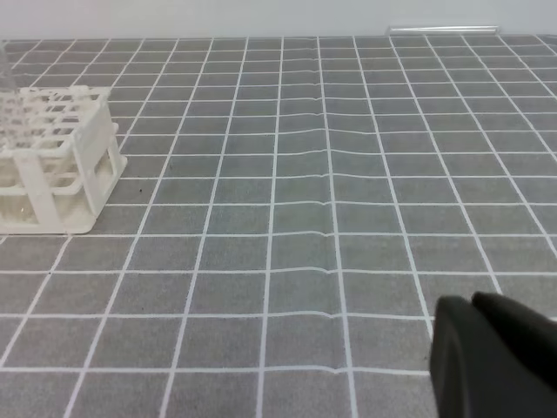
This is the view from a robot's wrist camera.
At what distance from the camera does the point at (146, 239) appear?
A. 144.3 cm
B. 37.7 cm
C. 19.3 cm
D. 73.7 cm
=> B. 37.7 cm
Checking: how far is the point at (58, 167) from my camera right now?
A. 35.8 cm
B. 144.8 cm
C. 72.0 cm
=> A. 35.8 cm
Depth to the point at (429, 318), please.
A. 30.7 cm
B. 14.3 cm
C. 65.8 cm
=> A. 30.7 cm
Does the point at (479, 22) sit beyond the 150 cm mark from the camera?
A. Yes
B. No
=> B. No
